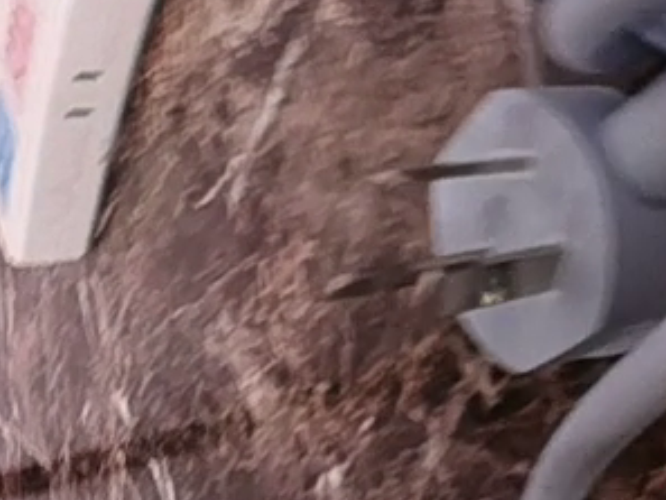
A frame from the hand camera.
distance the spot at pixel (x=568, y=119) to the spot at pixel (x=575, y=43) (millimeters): 10
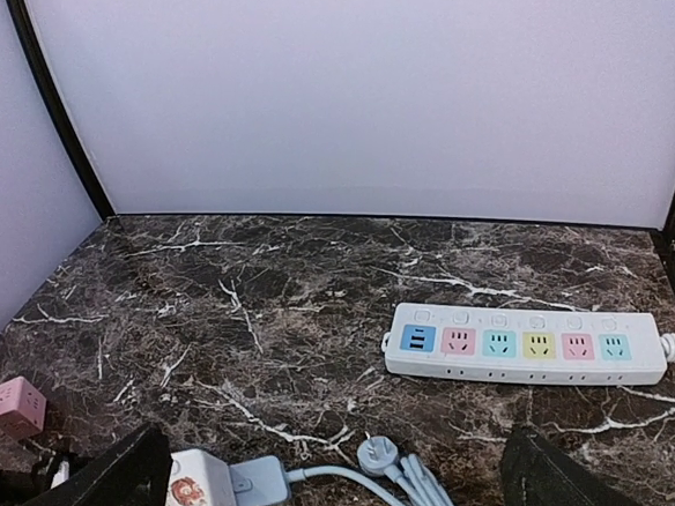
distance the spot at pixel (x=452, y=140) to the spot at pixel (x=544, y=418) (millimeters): 388
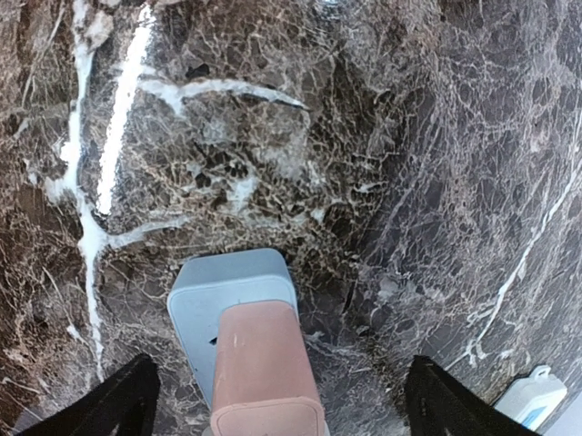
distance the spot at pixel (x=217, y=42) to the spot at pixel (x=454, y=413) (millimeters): 135
